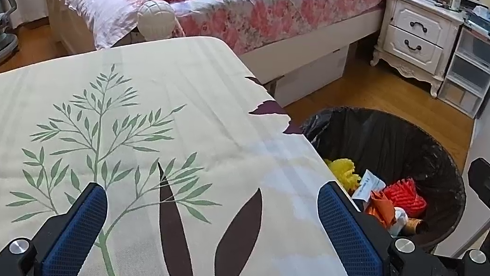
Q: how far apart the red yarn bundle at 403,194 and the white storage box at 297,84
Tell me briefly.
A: 103.5 cm
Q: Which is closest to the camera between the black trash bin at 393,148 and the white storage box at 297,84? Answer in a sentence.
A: That's the black trash bin.
